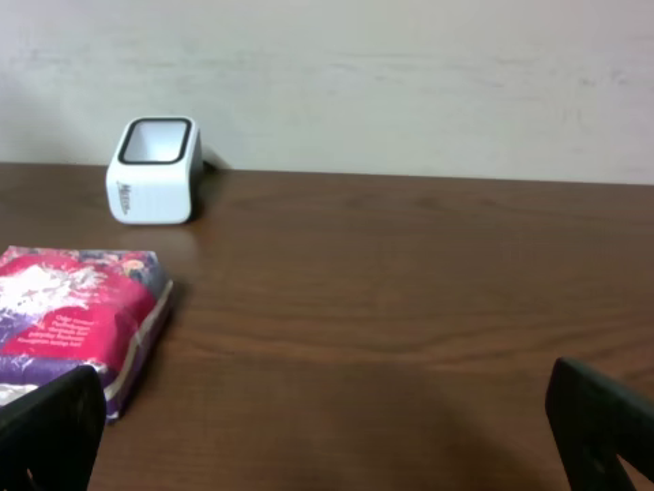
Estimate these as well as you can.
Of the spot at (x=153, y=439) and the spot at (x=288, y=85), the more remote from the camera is the spot at (x=288, y=85).
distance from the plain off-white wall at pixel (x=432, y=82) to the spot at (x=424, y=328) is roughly 12.9 in
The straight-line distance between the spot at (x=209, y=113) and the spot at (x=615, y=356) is 20.0 in.
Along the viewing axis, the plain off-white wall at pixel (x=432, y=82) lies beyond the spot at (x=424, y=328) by 7.5 in.
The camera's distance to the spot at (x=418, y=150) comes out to 23.0 in.
